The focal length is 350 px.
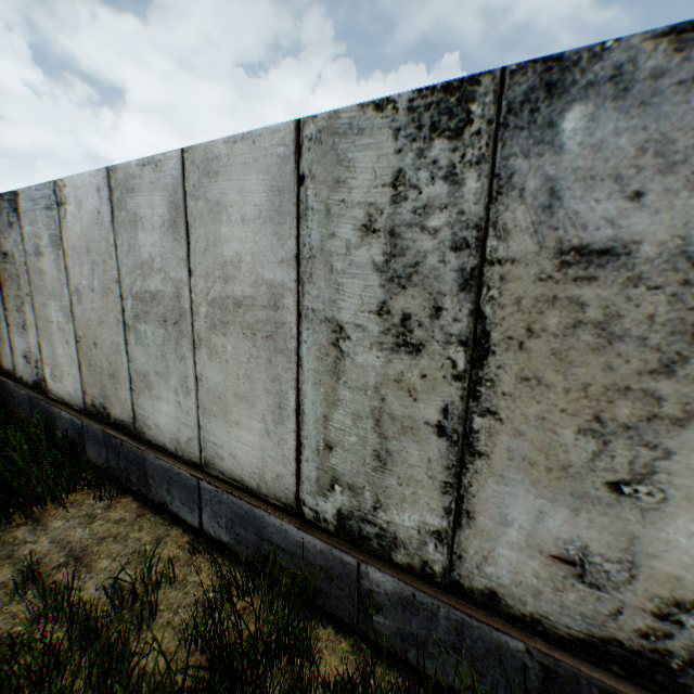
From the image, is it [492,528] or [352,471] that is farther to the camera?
[352,471]

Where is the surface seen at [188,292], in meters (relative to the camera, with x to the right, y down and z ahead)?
(-1.43, -0.49, 3.13)

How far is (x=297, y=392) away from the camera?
264 centimetres

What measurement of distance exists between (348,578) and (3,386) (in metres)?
7.23

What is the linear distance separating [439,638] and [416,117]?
10.5 ft

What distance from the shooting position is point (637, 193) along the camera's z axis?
4.80 feet

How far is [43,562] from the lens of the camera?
3.37 metres

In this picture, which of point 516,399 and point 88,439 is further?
point 88,439

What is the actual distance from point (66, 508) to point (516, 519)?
4.55 meters

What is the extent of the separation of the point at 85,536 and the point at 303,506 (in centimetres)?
271

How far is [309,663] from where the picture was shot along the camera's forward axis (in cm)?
235

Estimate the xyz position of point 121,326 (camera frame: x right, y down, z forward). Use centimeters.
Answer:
(-248, -22, 383)

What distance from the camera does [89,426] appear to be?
461cm

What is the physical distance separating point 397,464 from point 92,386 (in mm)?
4203

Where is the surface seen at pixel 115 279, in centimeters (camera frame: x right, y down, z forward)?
(-250, -73, 374)

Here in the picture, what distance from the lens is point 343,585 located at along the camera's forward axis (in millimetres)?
2662

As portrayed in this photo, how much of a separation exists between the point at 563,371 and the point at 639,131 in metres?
1.05

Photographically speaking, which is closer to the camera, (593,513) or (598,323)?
(598,323)

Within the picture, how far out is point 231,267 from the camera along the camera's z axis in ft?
9.16

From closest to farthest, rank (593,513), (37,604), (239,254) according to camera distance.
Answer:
(593,513), (239,254), (37,604)

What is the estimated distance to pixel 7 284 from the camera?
5.44m

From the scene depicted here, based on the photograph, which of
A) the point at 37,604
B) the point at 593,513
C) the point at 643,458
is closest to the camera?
the point at 643,458

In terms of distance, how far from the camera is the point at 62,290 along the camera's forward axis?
4453 millimetres
